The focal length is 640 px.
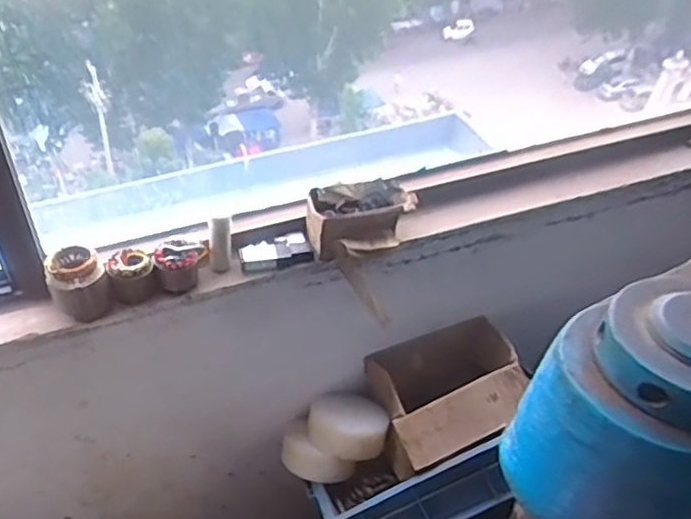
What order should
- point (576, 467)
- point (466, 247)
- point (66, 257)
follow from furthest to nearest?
1. point (466, 247)
2. point (66, 257)
3. point (576, 467)

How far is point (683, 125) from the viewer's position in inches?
52.08

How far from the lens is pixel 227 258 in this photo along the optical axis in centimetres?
101.6

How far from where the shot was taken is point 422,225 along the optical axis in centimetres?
117.9

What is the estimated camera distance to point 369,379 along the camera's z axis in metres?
1.270

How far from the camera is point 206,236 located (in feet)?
3.324

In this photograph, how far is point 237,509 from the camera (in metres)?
1.399

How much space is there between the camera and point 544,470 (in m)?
0.372

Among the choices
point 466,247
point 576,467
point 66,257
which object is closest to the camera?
point 576,467

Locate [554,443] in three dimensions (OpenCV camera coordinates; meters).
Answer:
(0.110, 0.102, 0.362)

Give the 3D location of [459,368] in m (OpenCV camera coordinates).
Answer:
(0.211, 0.222, 1.290)

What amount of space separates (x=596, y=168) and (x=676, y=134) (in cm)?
16.4

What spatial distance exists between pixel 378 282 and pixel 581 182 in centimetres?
41.4

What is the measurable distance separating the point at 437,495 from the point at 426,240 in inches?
16.98

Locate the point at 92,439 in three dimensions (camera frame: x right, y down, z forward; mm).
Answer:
(-465, 330, 1072)

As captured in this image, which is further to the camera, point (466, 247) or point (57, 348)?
point (466, 247)

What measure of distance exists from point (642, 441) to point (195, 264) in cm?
74.3

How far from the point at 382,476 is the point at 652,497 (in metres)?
0.925

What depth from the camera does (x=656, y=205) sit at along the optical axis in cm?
134.1

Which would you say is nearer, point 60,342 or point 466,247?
point 60,342

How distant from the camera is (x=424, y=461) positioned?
1.081 metres

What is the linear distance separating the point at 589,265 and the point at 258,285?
69.6cm
